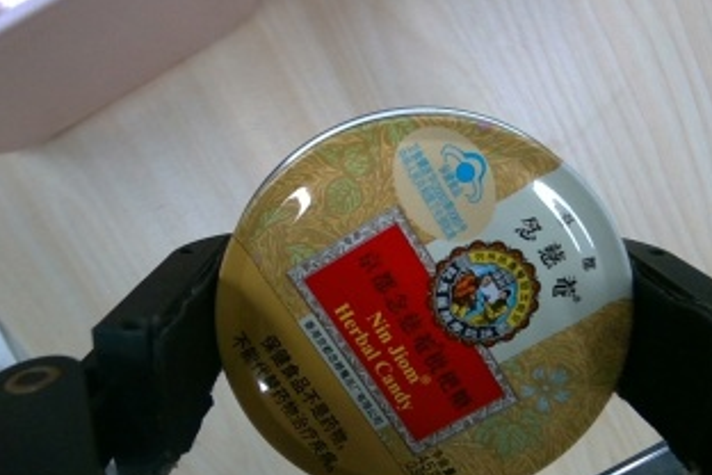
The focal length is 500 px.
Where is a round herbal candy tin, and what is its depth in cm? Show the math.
Location: (425, 284)
Opposite edges: (217, 306), (630, 306)
Size in the image = 630 - 217 = 413 px
Real size ≈ 5.9 cm
Distance = focal length * real size / size in the image = 500 * 5.9 / 413 = 7.1 cm
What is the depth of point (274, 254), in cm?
6.9
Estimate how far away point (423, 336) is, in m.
0.069
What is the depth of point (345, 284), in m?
0.068
